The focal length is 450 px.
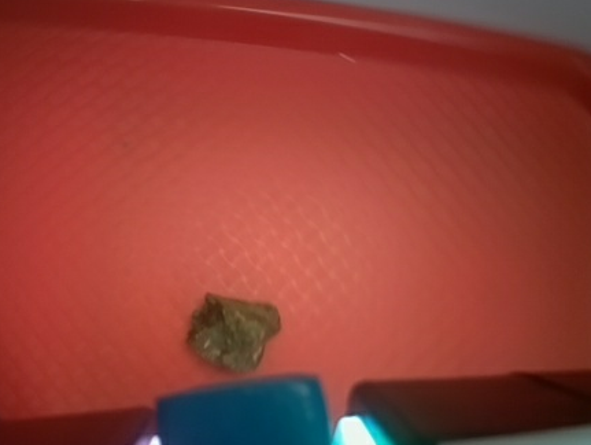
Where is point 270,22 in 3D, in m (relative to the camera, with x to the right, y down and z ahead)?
(-0.012, -0.099, 0.229)

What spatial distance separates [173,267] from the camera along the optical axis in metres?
0.21

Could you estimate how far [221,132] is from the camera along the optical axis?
0.22m

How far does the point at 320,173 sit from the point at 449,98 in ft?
0.26

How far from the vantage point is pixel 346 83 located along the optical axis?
0.775ft

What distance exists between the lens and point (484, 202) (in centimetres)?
23.3

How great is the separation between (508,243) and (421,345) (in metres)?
0.07

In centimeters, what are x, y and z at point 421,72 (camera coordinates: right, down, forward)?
(6.5, -7.7, 24.3)

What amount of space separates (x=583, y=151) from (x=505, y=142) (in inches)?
1.74

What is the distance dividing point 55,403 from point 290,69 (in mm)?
196

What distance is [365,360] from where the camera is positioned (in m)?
0.21

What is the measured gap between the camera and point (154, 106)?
0.22 m

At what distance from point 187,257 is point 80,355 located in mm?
67

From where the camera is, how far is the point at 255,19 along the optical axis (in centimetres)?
22.8

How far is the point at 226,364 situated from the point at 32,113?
155mm

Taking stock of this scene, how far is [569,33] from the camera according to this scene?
24.0 cm

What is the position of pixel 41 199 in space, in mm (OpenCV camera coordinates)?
(-121, -12, 206)

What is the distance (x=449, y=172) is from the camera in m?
0.23
